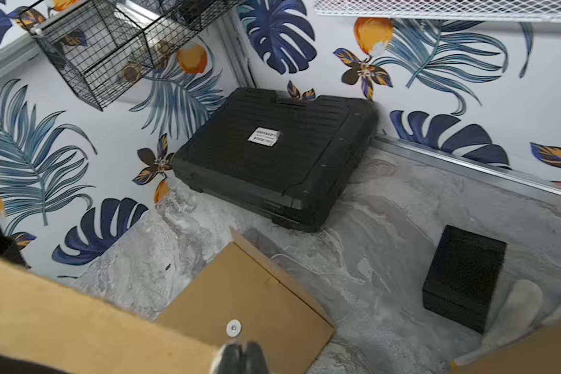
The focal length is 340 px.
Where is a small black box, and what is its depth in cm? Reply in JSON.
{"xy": [461, 282], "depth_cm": 42.3}
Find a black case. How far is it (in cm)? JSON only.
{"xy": [285, 181], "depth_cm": 60.0}
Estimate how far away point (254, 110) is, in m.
0.789
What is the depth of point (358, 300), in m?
0.496
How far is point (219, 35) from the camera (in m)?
0.858
